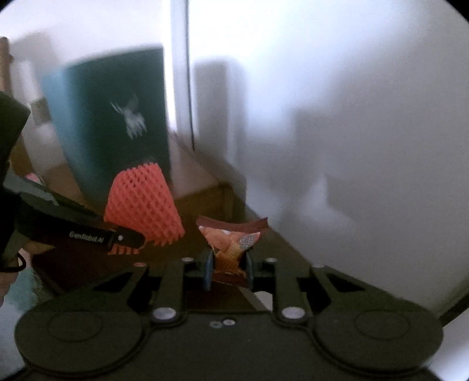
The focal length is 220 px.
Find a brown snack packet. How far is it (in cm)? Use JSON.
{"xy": [228, 240], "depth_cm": 12.0}
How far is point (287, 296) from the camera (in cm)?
6.5
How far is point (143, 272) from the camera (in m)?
0.08
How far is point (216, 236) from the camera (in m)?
0.12
